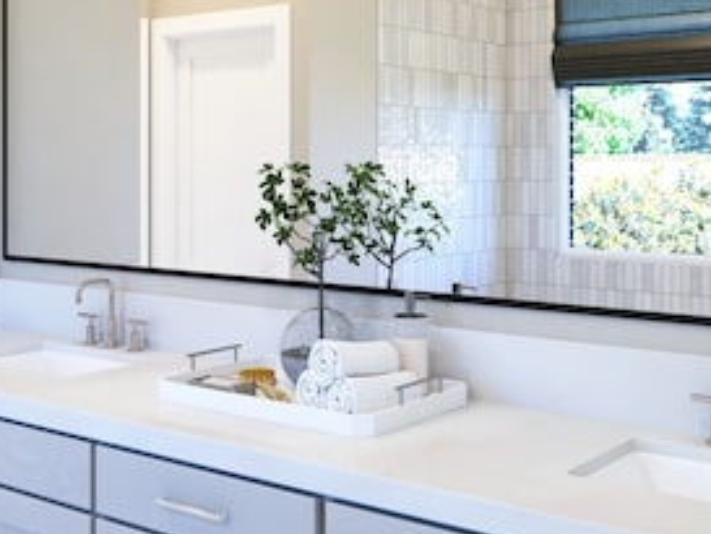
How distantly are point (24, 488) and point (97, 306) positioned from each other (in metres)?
0.82

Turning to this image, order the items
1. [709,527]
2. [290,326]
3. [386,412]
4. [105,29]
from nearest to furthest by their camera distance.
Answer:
[709,527]
[386,412]
[290,326]
[105,29]

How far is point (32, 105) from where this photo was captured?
306cm

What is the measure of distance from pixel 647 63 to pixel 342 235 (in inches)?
29.2

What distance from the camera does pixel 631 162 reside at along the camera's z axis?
202 cm

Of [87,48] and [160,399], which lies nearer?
[160,399]

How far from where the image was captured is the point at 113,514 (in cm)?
202

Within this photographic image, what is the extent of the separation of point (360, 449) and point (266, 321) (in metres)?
0.81

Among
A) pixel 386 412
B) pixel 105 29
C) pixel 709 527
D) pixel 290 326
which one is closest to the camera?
pixel 709 527

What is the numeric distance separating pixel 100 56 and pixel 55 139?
291 mm

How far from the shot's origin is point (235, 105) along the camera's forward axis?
2.57 meters

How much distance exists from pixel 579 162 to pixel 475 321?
395 millimetres

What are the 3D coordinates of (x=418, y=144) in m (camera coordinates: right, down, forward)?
(0.13, -0.25, 2.24)

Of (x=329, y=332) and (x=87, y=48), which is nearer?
(x=329, y=332)

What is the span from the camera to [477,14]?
2.15 metres

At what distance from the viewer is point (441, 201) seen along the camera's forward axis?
2238 millimetres

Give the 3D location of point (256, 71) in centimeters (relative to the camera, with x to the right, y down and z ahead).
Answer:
(-23, -46, 251)

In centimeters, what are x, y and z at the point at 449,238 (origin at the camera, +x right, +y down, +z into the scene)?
(19, -6, 225)

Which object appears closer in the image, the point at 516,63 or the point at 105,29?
the point at 516,63

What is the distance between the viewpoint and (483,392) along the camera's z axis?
220 centimetres

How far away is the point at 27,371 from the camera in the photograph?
8.39 ft

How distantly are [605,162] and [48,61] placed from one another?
1.68m

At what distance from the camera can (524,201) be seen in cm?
215
